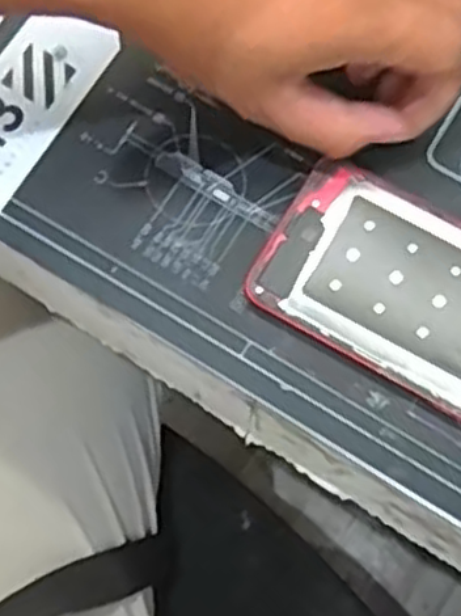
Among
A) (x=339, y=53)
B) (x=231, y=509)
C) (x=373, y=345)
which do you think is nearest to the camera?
(x=339, y=53)

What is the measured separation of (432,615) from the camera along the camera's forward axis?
3.450ft

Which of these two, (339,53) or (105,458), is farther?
(105,458)

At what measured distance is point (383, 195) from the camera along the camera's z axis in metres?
0.36

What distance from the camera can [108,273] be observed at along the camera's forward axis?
36.6cm

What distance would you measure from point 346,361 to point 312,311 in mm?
24

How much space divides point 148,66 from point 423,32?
5.19 inches

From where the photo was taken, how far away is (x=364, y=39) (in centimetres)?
30.8

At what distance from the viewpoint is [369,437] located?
34.5 centimetres

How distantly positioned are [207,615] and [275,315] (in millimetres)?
321

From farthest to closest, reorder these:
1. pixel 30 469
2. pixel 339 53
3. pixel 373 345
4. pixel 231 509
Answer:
pixel 231 509 > pixel 30 469 > pixel 373 345 > pixel 339 53

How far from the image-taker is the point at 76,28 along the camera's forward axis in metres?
0.39

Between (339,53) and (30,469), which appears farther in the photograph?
(30,469)

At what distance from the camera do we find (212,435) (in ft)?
3.57

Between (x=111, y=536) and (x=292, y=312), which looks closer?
(x=292, y=312)

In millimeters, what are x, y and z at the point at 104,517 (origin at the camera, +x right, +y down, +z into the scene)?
(-78, 129, 531)

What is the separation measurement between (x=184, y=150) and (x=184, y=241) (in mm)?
42

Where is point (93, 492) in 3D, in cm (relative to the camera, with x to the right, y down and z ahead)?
(-8.4, 11.3, 53.2)

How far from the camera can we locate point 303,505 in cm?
109.1

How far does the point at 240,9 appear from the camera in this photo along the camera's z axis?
0.985ft

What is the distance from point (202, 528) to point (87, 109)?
0.34 metres

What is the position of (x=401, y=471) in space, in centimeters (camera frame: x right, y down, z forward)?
(6.9, 6.6, 34.2)

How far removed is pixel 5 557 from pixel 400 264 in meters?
0.29
